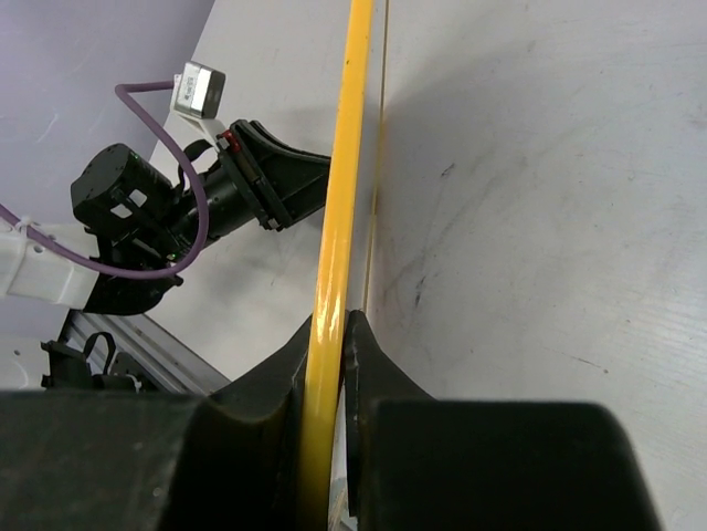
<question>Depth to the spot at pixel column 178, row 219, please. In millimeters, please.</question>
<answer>About 378 mm from the camera.</answer>
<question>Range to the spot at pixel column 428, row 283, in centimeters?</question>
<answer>Its depth is about 36.6 cm.</answer>
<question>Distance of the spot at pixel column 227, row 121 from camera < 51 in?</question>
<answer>Yes.</answer>
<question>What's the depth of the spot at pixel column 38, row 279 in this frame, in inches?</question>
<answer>Depth: 14.2 in.</answer>
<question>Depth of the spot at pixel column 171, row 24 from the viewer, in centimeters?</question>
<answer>That's 78.0 cm.</answer>
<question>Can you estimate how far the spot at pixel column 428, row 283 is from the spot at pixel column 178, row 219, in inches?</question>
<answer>Close to 8.8 in.</answer>
